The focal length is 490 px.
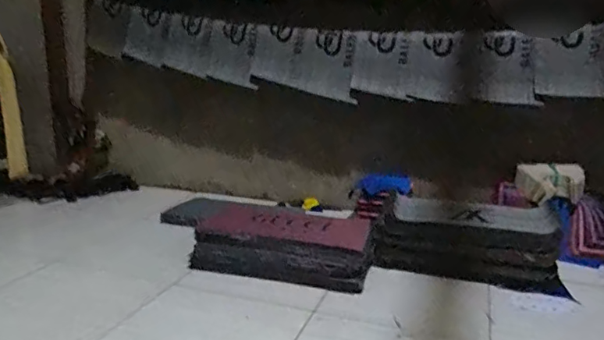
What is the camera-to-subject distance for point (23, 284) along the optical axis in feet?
4.414

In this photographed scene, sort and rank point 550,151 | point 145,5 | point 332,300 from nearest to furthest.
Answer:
point 332,300, point 550,151, point 145,5

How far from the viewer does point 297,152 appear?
6.983 feet

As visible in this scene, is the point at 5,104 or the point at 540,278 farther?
the point at 5,104

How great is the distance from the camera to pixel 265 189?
2.234 metres

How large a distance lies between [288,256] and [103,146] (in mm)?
1338

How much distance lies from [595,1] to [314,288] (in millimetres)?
1211

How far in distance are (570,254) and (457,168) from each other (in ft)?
1.624

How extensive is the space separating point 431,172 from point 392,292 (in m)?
0.747

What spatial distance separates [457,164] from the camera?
1857 mm

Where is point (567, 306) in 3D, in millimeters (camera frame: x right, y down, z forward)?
(671, 346, 1242)

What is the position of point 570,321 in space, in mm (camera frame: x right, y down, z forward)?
(647, 365, 1184)

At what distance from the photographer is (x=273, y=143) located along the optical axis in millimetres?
2196

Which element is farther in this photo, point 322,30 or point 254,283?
point 322,30

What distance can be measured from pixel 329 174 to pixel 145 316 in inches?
41.55

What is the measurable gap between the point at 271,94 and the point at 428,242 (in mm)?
936

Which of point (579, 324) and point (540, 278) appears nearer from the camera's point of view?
point (579, 324)

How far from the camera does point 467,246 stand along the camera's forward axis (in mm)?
1388

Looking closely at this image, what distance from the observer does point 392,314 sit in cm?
118.1

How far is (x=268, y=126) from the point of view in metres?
2.164

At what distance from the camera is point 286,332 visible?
3.678 feet

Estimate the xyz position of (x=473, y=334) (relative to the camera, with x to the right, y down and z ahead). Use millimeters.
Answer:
(389, 373, 1117)

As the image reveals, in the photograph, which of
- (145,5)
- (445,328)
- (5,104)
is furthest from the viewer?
(5,104)
